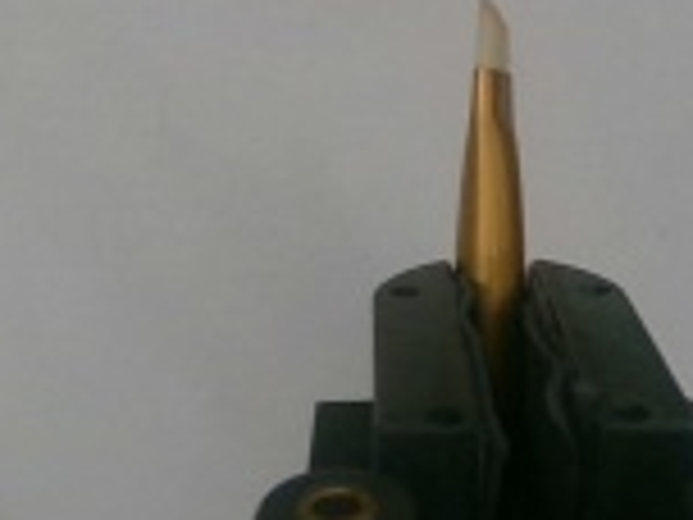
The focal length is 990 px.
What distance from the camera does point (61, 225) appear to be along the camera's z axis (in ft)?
0.754

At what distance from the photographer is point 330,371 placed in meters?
0.221

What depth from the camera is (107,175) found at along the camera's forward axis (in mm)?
237

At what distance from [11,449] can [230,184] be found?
78 millimetres

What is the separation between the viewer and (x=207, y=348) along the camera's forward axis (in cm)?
22.0

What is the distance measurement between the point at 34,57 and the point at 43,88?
0.010m

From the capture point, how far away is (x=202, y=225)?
0.234m

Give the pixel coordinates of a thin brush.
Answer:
(490, 171)

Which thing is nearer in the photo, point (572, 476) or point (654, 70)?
point (572, 476)

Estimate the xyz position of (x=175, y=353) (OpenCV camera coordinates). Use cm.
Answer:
(-3.7, 2.0, 21.8)

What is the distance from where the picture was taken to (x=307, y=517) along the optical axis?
0.232ft

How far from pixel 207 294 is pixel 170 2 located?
0.086 m

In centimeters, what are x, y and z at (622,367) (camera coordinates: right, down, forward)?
(2.4, 0.9, 8.5)

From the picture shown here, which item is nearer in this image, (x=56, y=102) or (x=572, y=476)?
(x=572, y=476)

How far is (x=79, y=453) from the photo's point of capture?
0.674 feet

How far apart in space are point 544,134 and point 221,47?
87 mm

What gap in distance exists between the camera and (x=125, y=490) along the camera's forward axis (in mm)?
203

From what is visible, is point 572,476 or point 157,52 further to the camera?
point 157,52
